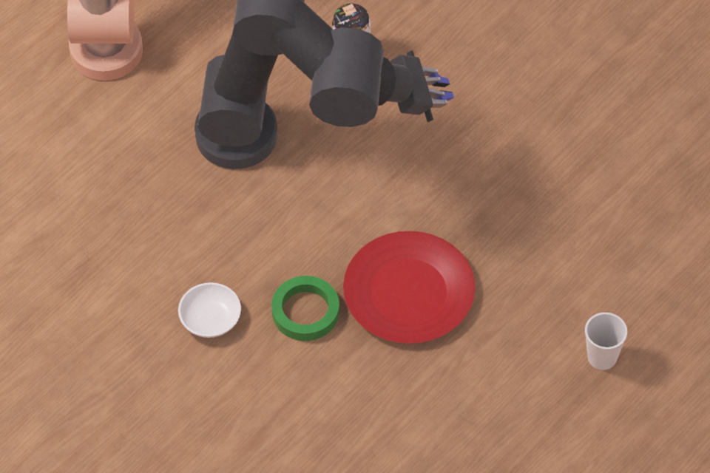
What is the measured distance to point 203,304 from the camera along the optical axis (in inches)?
163.73

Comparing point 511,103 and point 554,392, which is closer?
point 554,392

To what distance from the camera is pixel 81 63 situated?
438.8cm

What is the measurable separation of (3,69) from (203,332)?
64.6 cm

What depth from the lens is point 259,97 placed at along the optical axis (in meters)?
4.209

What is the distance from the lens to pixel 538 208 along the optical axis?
4.258 meters

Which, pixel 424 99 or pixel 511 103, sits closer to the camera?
pixel 424 99

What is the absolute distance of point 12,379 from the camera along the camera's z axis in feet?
13.425

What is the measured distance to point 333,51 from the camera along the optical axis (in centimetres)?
396.0

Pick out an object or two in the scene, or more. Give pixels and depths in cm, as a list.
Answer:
- bowl (209,310): 415.3 cm
- cup (604,339): 409.9 cm

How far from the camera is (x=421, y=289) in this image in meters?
4.170

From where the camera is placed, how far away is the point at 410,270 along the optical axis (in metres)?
4.191

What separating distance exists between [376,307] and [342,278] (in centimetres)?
8.1

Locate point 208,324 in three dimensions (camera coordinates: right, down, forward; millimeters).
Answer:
(-236, 143, 4138)

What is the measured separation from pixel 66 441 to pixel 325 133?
2.343 ft

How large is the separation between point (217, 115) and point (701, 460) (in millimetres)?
964

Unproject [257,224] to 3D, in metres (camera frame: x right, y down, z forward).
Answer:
(-0.162, -0.020, 4.247)
